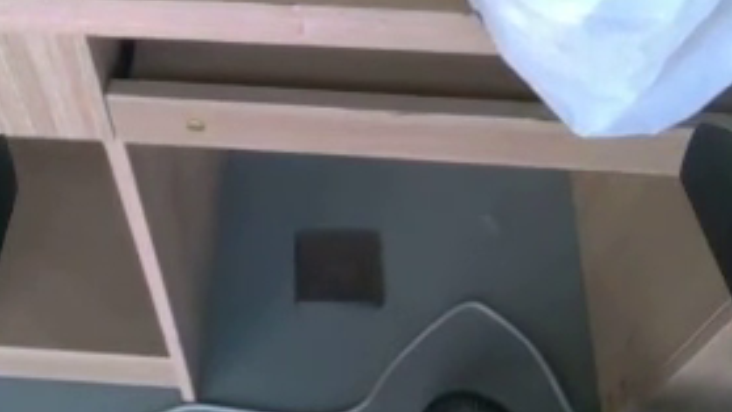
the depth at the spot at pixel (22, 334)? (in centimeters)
92.4
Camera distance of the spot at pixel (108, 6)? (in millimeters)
423
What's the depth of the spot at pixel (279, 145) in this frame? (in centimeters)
55.3
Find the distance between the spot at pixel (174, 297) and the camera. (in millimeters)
821
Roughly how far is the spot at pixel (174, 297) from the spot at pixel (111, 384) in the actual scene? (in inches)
10.3
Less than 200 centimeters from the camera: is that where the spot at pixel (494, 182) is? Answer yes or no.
yes
